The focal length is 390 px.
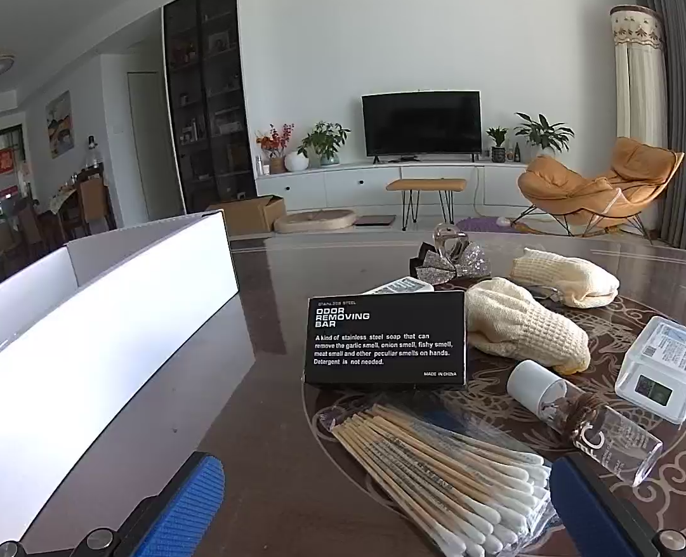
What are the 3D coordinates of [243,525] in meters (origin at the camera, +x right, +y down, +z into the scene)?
(-0.054, 0.121, 0.163)

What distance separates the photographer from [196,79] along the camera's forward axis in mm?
2995

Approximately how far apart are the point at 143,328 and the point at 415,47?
297.9 cm

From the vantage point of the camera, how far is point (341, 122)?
2.920 meters

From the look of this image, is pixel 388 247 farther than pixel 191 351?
Yes

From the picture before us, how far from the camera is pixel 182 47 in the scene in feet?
9.506

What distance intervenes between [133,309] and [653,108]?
2.948 m

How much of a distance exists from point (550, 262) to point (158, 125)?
4633mm

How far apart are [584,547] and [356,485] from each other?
13.4 cm

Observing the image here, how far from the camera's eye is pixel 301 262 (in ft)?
1.738

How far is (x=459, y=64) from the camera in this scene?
8.277 ft

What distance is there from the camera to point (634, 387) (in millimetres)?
194

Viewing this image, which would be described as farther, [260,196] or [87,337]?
[260,196]

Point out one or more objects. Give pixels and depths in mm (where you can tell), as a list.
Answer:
- small bottle [591,418]: 169 mm
- black box [386,341]: 236 mm
- white container [45,360]

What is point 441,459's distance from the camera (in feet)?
0.614

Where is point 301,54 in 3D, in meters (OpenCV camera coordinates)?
(-0.375, -1.834, 2.781)

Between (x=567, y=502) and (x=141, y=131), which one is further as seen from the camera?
(x=141, y=131)

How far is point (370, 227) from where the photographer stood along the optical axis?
2.623m
